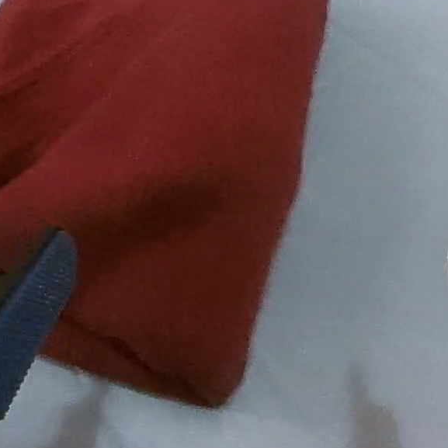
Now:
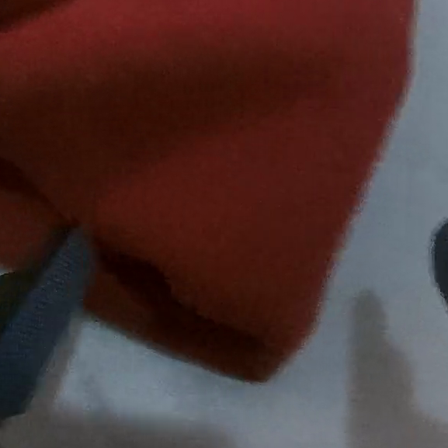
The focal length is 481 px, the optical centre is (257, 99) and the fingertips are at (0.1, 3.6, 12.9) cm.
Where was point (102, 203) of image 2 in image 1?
[85, 298]
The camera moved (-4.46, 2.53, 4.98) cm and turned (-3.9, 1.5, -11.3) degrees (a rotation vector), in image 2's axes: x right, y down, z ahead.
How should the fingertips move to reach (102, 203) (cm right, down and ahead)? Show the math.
Same point in image 1: (85, 298)
Lens distortion: too large to triangulate
Depth ≈ 12.3 cm
Right of the camera ≈ -4.2 cm
Down from the camera ≈ 2.8 cm
From the fingertips = (right, down, depth) − fingertips = (-4.2, 2.8, 12.3) − (0.1, 3.6, 12.9) = (-4.3, -0.8, -0.6) cm
Between the fingers? maybe
